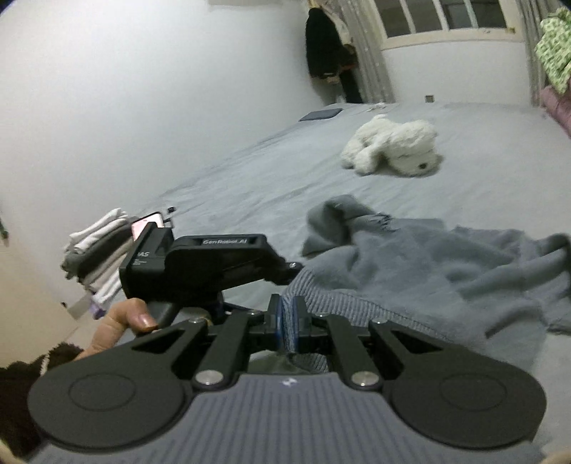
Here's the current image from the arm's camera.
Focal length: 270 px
Need the closer of the spot at x=185, y=203 and the spot at x=144, y=181 to the camera. Reply in plain English.
Answer: the spot at x=185, y=203
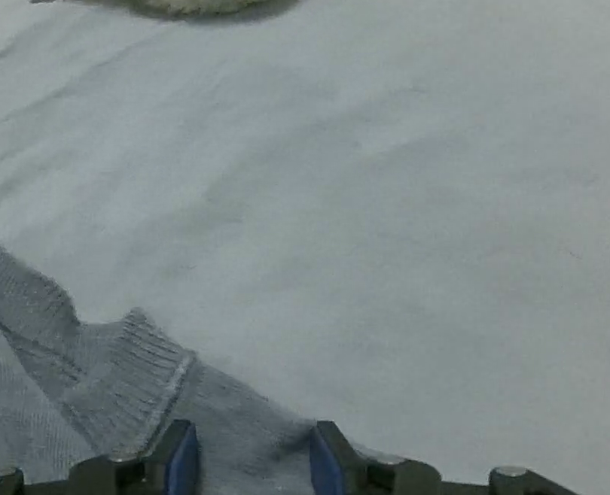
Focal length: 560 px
Need the closer of the spot at x=550, y=114 and the spot at x=437, y=173 to the camera. Reply in plain English.
Answer: the spot at x=437, y=173
